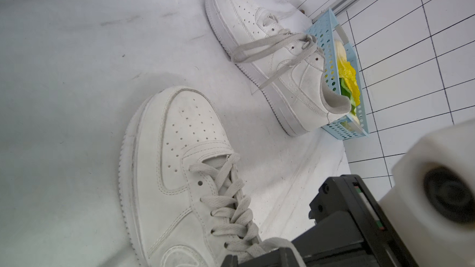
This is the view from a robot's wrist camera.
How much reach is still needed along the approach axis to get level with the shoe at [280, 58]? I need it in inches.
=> 9.7in
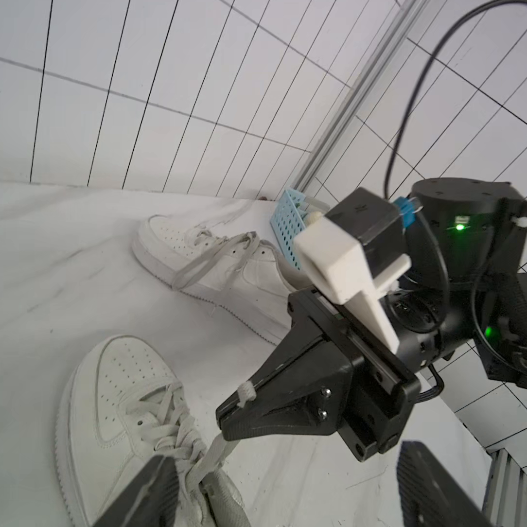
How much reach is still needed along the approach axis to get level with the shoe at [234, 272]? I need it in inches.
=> 12.7in
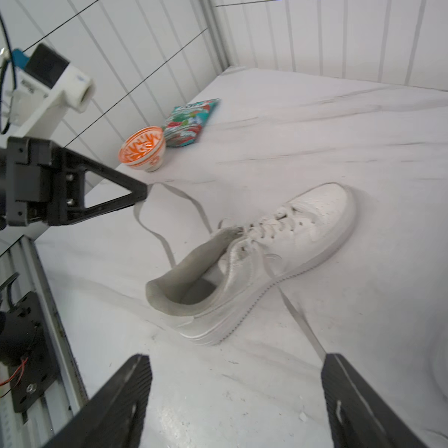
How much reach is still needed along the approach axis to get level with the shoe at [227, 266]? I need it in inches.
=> 6.1in
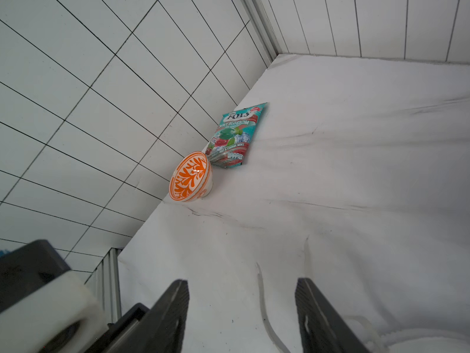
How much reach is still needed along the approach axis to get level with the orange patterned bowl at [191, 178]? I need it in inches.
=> 13.6in
